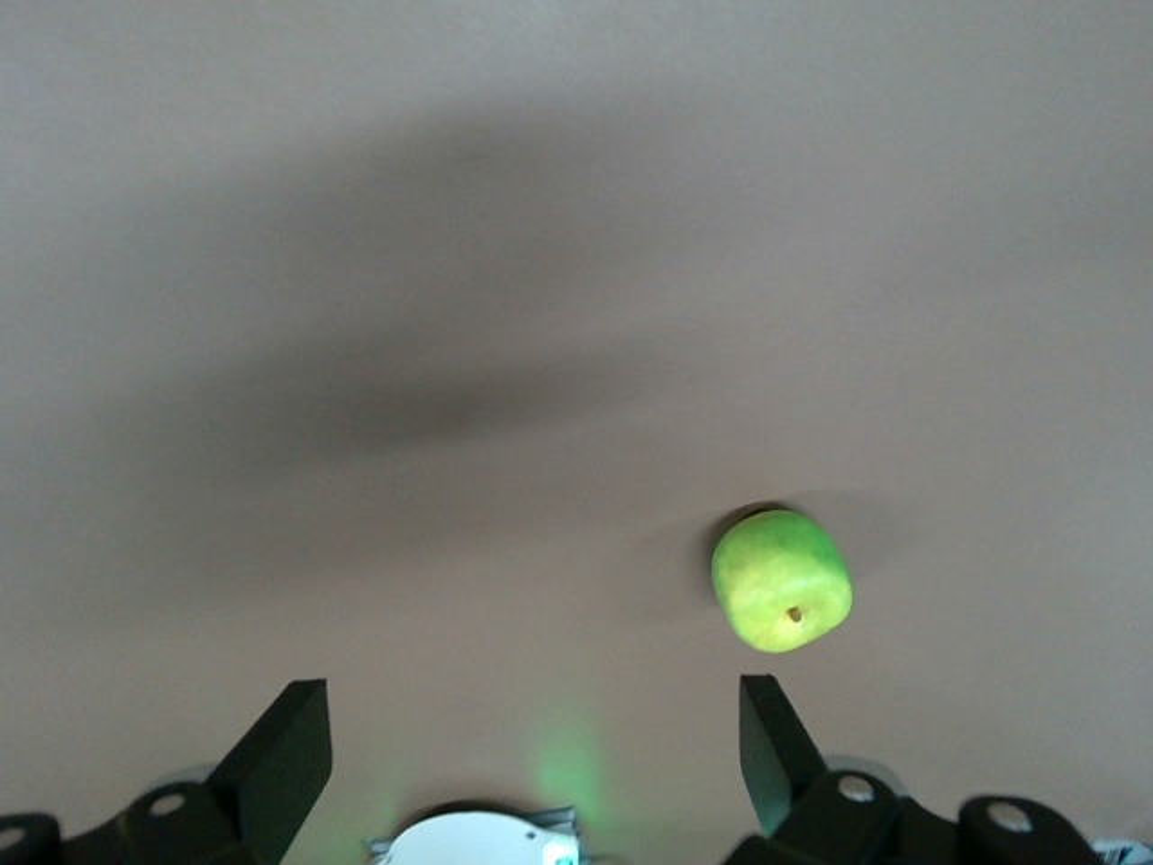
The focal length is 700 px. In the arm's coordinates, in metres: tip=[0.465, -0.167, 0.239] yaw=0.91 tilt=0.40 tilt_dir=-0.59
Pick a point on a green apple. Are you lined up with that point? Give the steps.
Green apple: at (782, 584)
Where the gripper would land: (541, 325)
Offset right in the image ≈ 0.131 m
Offset up in the image ≈ -0.133 m
Image right, in the arm's axes = (cos(yaw), sin(yaw)) = (cos(0.91), sin(0.91)) = (0.614, 0.790)
Image up, in the arm's axes = (-sin(yaw), cos(yaw)) = (-0.790, 0.614)
Move = offset right × image right + offset up × image up = 0.131 × (0.614, 0.790) + (-0.133) × (-0.790, 0.614) = (0.186, 0.022) m
Target = tip + move = (0.465, -0.167) + (0.186, 0.022) = (0.651, -0.145) m
Distance to move = √(0.186² + 0.022²) = 0.187 m
Lined up (within 0.02 m)? 0.187 ≥ 0.02, so no
